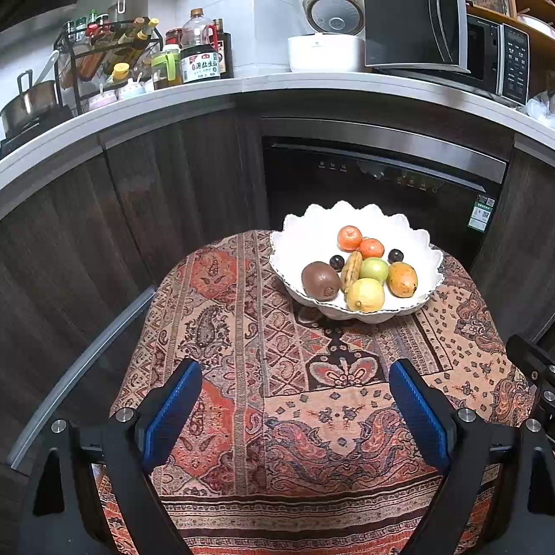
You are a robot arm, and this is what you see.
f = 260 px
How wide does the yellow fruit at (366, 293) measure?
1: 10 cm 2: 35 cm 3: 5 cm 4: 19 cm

3: 5 cm

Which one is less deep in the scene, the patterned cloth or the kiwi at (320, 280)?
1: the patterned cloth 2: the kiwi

1: the patterned cloth

